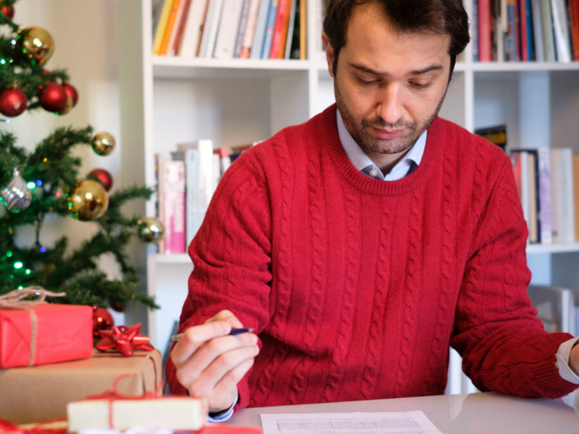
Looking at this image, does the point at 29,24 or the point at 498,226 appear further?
the point at 29,24

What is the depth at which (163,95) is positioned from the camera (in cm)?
204

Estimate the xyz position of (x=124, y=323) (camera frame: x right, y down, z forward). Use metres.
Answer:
(-0.50, 0.32, 2.04)

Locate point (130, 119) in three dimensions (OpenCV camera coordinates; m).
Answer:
(-0.44, -0.27, 1.86)

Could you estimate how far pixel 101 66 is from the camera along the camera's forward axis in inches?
78.4

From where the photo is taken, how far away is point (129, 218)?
1.80 meters

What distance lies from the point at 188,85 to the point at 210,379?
4.67ft

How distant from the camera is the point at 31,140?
1.94 meters

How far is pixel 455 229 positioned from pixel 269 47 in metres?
0.89

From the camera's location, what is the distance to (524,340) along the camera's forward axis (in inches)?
40.5

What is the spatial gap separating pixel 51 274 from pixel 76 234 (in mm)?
303

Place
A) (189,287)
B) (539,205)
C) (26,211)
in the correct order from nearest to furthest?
(189,287), (26,211), (539,205)

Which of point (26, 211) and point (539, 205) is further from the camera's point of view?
point (539, 205)

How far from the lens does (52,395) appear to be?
28.1 inches

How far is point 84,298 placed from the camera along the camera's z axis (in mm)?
1531

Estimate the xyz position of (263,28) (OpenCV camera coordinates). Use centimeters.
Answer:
(-7, -51, 181)

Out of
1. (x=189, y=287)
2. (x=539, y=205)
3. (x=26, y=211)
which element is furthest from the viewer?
(x=539, y=205)

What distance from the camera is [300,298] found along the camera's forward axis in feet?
3.61

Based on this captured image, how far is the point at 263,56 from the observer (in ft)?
6.00

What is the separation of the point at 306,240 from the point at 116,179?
1.09 metres

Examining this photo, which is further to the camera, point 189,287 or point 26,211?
point 26,211

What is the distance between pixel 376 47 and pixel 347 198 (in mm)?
260

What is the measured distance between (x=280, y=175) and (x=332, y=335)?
0.28 m
